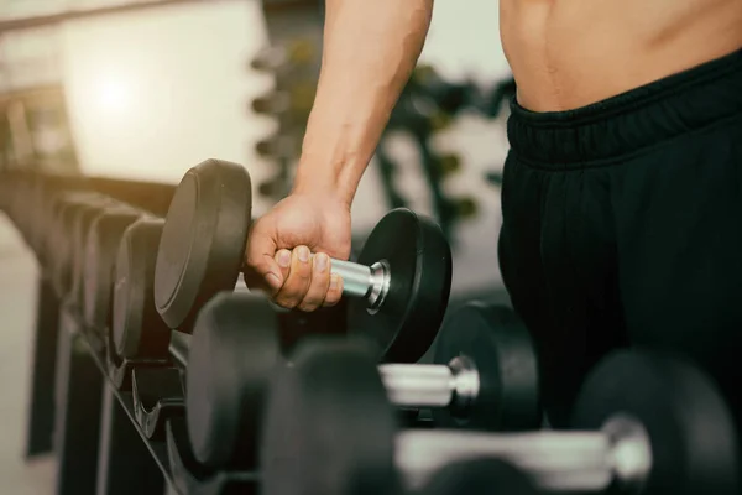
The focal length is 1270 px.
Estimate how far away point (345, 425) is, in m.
0.958
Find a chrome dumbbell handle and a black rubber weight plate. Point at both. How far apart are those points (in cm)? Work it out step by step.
Chrome dumbbell handle: at (538, 454), depth ≈ 101.0 cm
Black rubber weight plate: at (230, 379), depth ≈ 113.9 cm
Gap across the image ≈ 26.3 cm
Depth gap = 113.9 − 101.0 = 12.9 cm
Straight-line distance = √(gap across the image² + depth gap²) = √(26.3² + 12.9²) = 29.3 cm
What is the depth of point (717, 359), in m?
1.291
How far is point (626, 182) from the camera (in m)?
1.380
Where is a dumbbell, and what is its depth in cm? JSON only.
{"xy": [445, 386], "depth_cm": 123.3}
